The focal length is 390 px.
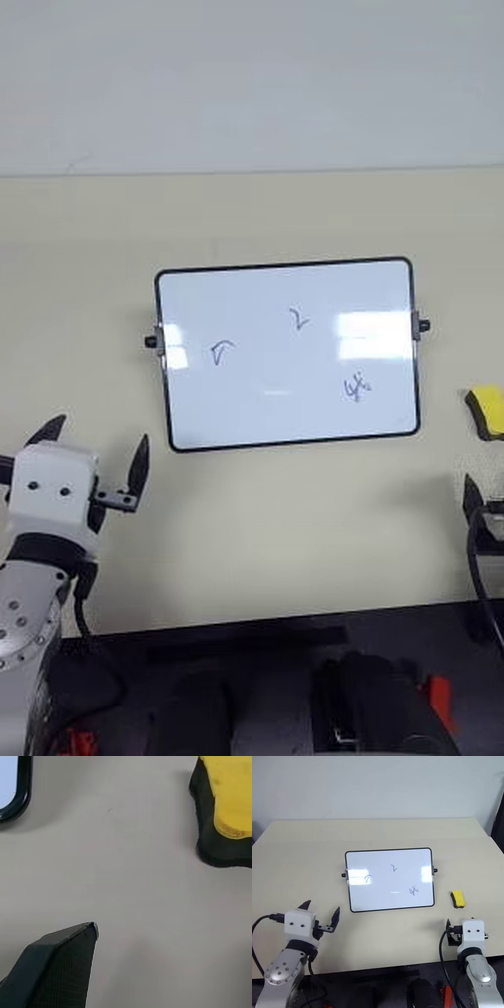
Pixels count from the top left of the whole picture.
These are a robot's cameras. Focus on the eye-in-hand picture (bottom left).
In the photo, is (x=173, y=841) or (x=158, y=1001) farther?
(x=173, y=841)

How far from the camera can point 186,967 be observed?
127 millimetres

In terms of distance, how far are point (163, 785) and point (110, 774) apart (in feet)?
0.090

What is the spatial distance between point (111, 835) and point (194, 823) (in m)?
0.041

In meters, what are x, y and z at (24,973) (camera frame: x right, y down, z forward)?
(-0.018, 0.016, 0.072)

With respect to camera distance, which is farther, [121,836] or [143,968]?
[121,836]

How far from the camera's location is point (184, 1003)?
0.118 metres

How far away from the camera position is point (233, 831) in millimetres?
148

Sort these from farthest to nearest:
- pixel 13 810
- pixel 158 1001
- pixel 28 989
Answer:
pixel 13 810 > pixel 158 1001 > pixel 28 989

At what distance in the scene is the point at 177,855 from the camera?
16.9 cm

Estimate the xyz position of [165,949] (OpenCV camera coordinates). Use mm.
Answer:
(14, 24, 132)

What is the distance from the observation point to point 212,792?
16.2 cm

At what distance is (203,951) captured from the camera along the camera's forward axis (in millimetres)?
133

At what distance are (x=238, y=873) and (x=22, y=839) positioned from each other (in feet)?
0.307

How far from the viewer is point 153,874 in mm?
161

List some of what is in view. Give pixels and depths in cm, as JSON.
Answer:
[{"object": "eraser", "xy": [238, 799], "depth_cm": 16.1}]

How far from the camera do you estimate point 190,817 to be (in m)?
0.186

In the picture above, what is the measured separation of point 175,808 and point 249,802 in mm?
41
